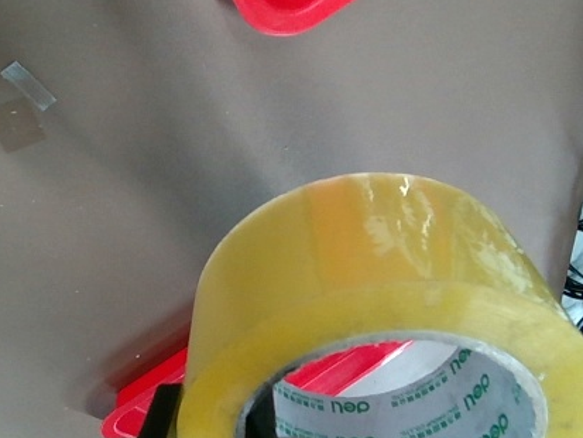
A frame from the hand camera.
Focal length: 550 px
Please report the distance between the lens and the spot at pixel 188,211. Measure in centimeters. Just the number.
39.5

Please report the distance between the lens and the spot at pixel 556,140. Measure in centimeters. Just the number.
59.0

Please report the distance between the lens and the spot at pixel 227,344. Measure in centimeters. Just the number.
12.1

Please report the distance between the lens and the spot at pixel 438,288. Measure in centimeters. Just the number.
11.6

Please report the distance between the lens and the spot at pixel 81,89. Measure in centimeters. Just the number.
29.3

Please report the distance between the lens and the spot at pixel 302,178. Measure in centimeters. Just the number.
43.3

